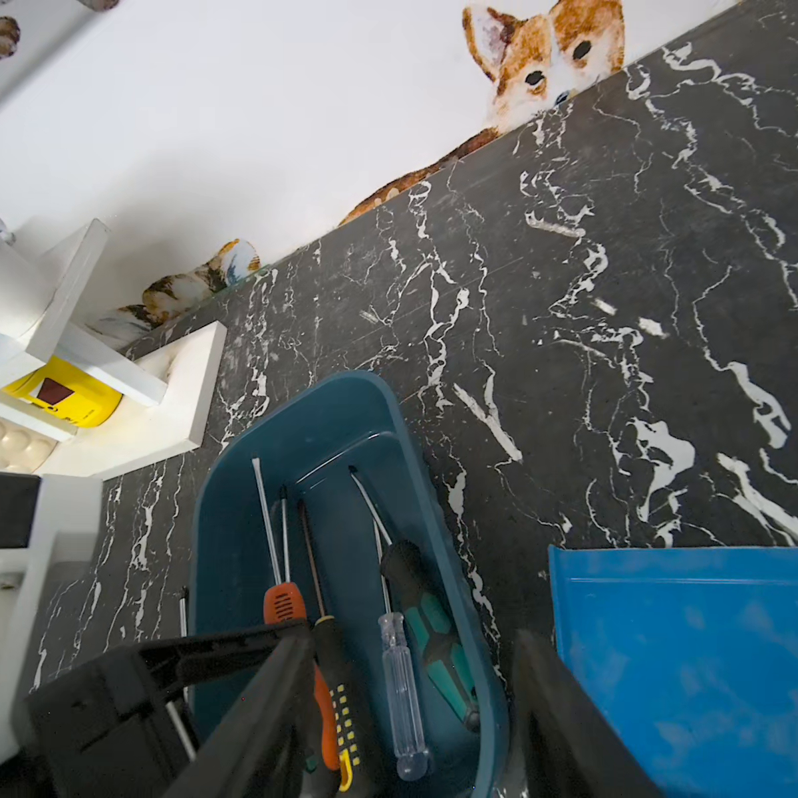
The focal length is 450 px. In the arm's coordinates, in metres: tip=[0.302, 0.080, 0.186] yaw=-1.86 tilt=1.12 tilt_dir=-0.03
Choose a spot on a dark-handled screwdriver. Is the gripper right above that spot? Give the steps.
Dark-handled screwdriver: pixel (439, 646)
Going straight down, the gripper lands at: (574, 699)
Offset right in the picture ≈ -0.058 m
Offset up in the picture ≈ 0.021 m
Picture right, in the arm's axes = (cos(yaw), sin(yaw)) = (cos(-1.86), sin(-1.86)) = (-0.285, -0.958)
Picture up, in the arm's axes = (-sin(yaw), cos(yaw)) = (0.958, -0.285)
Move = offset right · picture right + offset up · picture up = -0.058 · (-0.285, -0.958) + 0.021 · (0.958, -0.285) = (0.037, 0.050) m
Target = tip + move = (0.302, 0.080) + (0.037, 0.050) = (0.339, 0.130) m
Length of the move = √(0.037² + 0.050²) = 0.062 m
Lined up (within 0.02 m)? 0.062 ≥ 0.02, so no
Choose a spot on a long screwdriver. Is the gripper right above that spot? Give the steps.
Long screwdriver: pixel (284, 602)
Going straight down, the gripper lands at: (574, 699)
Offset right in the picture ≈ -0.142 m
Offset up in the picture ≈ 0.043 m
Picture right, in the arm's axes = (cos(yaw), sin(yaw)) = (cos(-1.86), sin(-1.86)) = (-0.285, -0.958)
Picture up, in the arm's axes = (-sin(yaw), cos(yaw)) = (0.958, -0.285)
Move = offset right · picture right + offset up · picture up = -0.142 · (-0.285, -0.958) + 0.043 · (0.958, -0.285) = (0.082, 0.124) m
Target = tip + move = (0.302, 0.080) + (0.082, 0.124) = (0.384, 0.204) m
Length of the move = √(0.082² + 0.124²) = 0.149 m
Lined up (within 0.02 m)? 0.149 ≥ 0.02, so no
